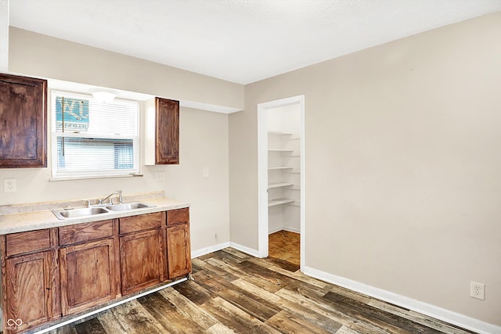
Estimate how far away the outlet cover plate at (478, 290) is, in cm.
216.8
